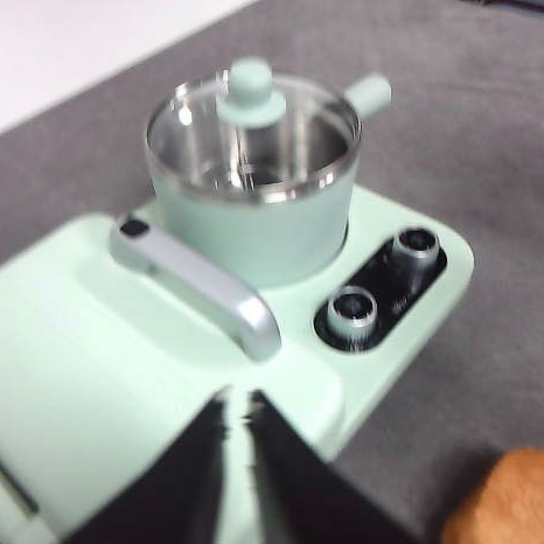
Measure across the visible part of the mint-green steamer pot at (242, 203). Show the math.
Actual size ≈ 15.7 cm
Edge pixels: (147, 124), (350, 191)
Apparent size = √((350 - 147)² + (191 - 124)²) = 214 px
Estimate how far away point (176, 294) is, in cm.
35.9
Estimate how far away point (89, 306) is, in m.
0.359
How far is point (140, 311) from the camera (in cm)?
35.3
